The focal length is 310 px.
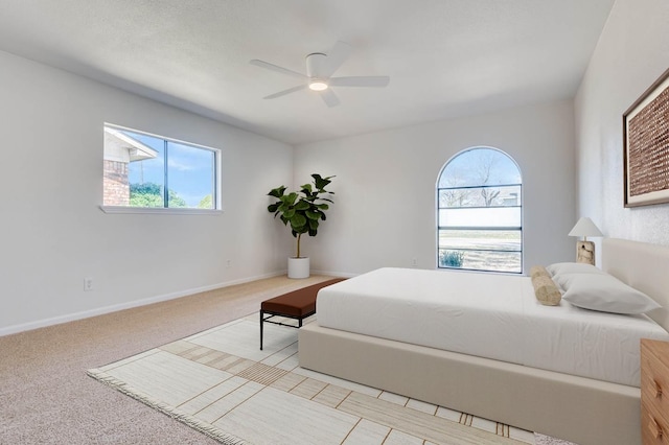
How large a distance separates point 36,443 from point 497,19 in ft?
13.3

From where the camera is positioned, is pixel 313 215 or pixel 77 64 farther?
pixel 313 215

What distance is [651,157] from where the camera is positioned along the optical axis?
1.77 metres

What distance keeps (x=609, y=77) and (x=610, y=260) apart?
4.93 ft

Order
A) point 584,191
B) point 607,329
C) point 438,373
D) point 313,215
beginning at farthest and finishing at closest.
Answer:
point 313,215
point 584,191
point 438,373
point 607,329

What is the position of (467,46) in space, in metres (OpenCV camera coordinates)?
(1.26, -1.66, 2.90)

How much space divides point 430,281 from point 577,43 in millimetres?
2631

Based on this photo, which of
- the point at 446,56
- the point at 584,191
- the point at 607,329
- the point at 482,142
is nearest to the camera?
the point at 607,329

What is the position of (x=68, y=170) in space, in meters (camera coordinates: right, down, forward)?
(-2.95, -0.57, 3.41)

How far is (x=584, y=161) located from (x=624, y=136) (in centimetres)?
173

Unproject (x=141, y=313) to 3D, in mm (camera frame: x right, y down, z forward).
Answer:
(-2293, 1087, 3654)

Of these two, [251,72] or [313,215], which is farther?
[313,215]

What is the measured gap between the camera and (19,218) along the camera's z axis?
305cm

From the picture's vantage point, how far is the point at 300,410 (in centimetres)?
180

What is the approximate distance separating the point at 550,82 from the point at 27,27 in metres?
5.30

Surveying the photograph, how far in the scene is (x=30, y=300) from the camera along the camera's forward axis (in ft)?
10.2

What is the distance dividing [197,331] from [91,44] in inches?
113

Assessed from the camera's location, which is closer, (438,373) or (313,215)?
(438,373)

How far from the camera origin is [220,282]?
5.11 meters

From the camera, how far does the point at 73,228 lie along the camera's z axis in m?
3.44

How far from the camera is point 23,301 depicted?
3.07m

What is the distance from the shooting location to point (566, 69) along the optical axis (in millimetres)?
3404

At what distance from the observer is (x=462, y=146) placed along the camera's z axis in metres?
5.00
